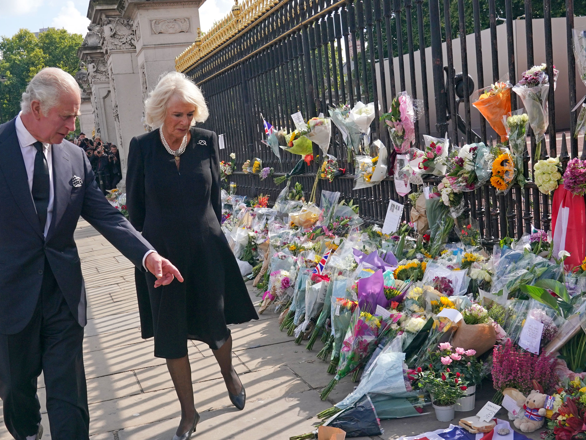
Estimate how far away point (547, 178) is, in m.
4.03
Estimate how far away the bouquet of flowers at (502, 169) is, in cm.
440.2
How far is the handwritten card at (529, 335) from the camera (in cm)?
361.9
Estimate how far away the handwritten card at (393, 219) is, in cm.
579.7
